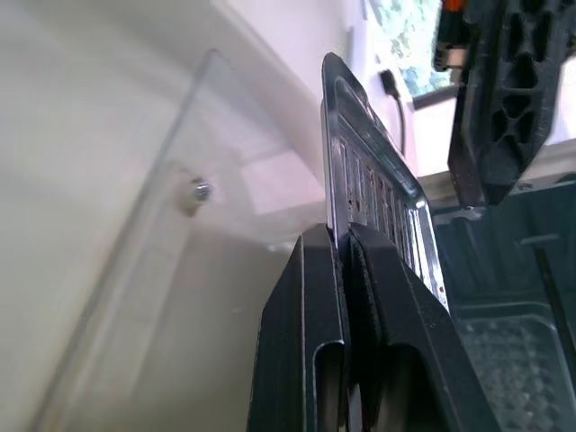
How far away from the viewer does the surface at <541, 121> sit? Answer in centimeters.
11.1 cm.
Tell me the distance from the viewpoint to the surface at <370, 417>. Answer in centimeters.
6.4 cm.
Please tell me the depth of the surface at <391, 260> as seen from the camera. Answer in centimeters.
7.2 cm.
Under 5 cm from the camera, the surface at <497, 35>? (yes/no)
No.
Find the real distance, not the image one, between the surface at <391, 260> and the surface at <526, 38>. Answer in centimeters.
9.3 cm.
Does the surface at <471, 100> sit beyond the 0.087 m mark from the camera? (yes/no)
Yes.
